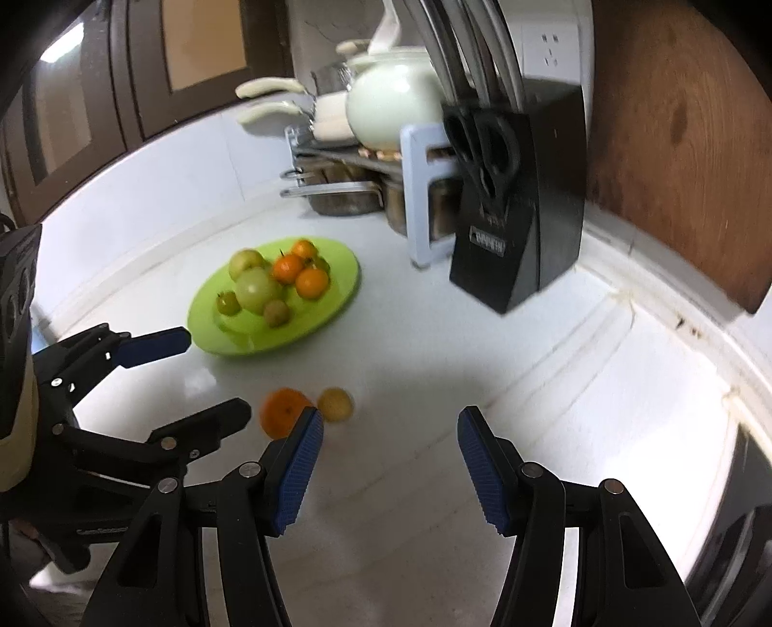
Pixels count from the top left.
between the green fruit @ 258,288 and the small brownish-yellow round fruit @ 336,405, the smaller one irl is the small brownish-yellow round fruit.
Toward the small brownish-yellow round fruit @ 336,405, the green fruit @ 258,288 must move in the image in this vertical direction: down.
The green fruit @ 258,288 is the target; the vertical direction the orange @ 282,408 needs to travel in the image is up.
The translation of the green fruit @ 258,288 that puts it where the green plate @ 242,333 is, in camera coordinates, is 0.021 meters to the left, 0.046 meters down and 0.004 meters forward.
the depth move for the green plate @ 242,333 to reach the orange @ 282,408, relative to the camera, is closer
